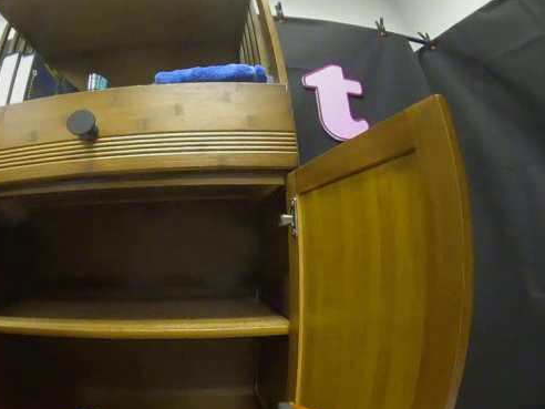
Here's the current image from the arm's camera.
Input: How far back from the lens is the surface at 413,176 in metres? A rough figure will do.
Output: 0.25
Input: How much more distant from the viewpoint is the wooden shoe cabinet at 121,137 than the surface at 353,239 in metres? A rough figure will do.
Output: 0.12
Input: nearer the camera? the blue cloth at 209,74 or the surface at 335,279
Output: surface at 335,279
Input: Does the surface at 13,71 sit beyond the 1 meter mark from the camera? Answer yes or no.
Output: No.
Input: I want to know how far the surface at 13,71 is from the blue cloth at 209,74. Give it in metres. A rough figure will do.
Output: 0.39
Input: Give the depth of the surface at 285,0 relative to the camera. Give it in metres. A rough figure will do.
Output: 1.17
